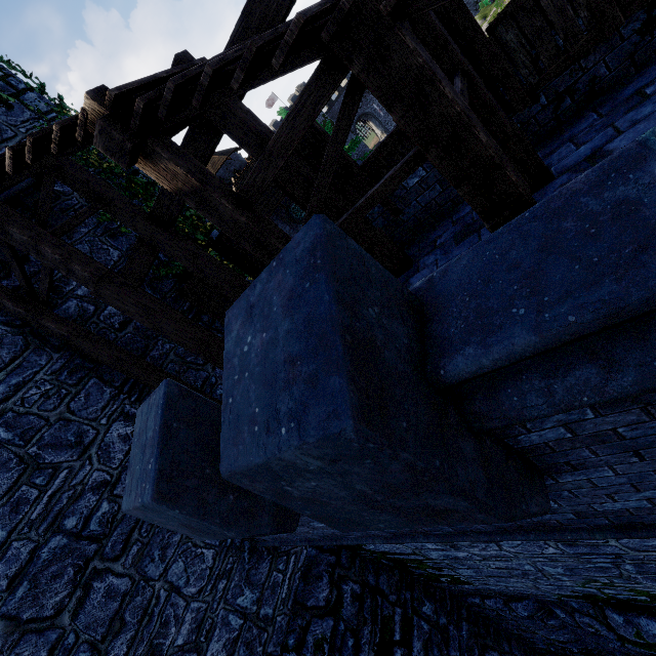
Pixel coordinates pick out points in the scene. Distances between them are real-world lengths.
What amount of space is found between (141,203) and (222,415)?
8262 mm

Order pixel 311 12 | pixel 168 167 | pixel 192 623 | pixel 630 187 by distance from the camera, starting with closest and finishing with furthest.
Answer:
1. pixel 630 187
2. pixel 311 12
3. pixel 168 167
4. pixel 192 623

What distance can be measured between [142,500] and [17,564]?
3.51m

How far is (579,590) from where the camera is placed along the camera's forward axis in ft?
21.3

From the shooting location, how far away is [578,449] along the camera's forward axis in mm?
2062

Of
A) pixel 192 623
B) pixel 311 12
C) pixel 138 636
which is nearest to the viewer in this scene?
pixel 311 12

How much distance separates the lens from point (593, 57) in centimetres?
364

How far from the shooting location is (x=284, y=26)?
260cm

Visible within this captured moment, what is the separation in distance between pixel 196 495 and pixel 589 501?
3.65 m

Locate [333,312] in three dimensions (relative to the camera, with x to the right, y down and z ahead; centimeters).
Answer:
(3, -8, 167)

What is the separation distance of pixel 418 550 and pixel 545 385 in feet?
21.8

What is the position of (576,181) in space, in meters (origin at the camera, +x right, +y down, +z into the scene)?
(1.40, -0.82, 1.85)

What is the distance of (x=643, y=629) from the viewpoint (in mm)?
6371

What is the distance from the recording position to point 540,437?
2047 mm

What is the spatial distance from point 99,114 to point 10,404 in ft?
17.5

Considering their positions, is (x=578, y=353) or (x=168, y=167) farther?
(x=168, y=167)

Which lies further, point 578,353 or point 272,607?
point 272,607

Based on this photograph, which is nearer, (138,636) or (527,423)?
(527,423)

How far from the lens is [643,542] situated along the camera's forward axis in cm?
417

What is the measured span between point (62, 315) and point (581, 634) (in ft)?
46.0

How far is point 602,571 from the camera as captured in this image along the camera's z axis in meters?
5.34

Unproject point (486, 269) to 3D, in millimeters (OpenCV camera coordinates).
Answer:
(983, -366, 2035)

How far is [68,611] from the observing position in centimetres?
509
